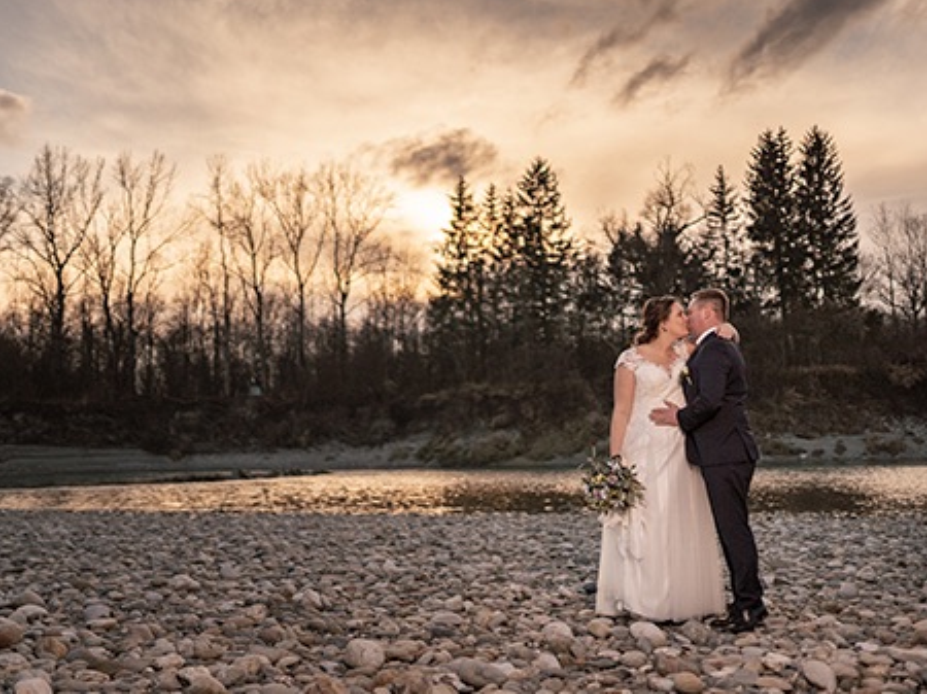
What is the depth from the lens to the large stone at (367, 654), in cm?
527.7
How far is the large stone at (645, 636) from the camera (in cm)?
583.2
